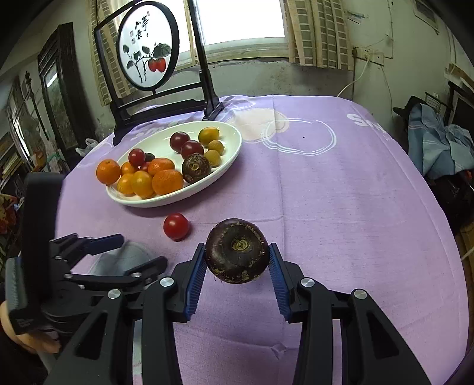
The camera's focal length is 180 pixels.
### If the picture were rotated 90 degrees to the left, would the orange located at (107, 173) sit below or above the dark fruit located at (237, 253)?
below

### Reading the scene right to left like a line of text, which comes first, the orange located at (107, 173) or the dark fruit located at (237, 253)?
the dark fruit

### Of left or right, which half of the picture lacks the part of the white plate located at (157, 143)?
right

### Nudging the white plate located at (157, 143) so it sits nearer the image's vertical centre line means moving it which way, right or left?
right

